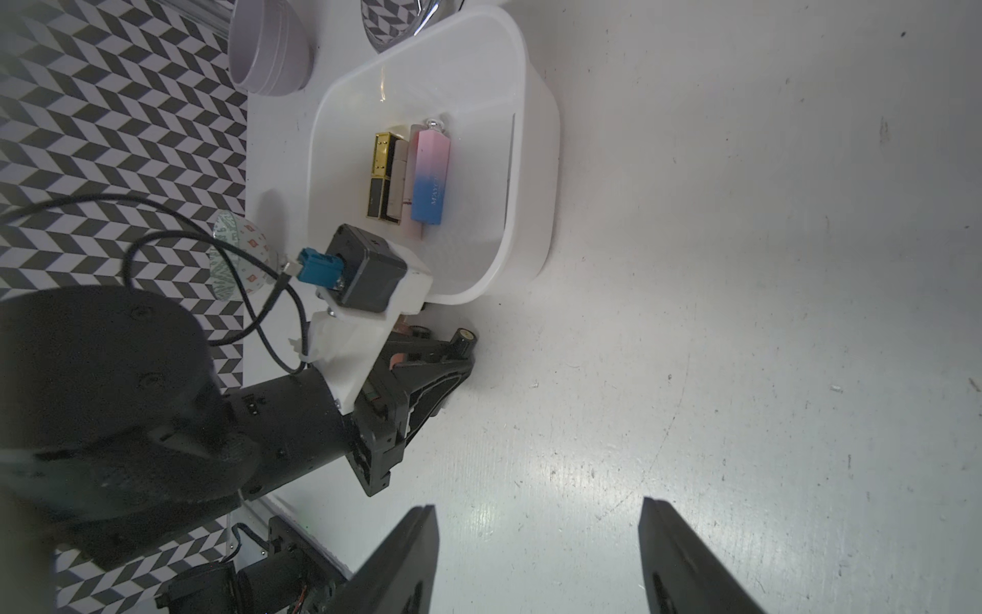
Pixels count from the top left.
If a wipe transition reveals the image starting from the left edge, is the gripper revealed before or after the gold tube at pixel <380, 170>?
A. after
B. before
A.
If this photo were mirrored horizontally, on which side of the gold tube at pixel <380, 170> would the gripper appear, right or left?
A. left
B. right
A.
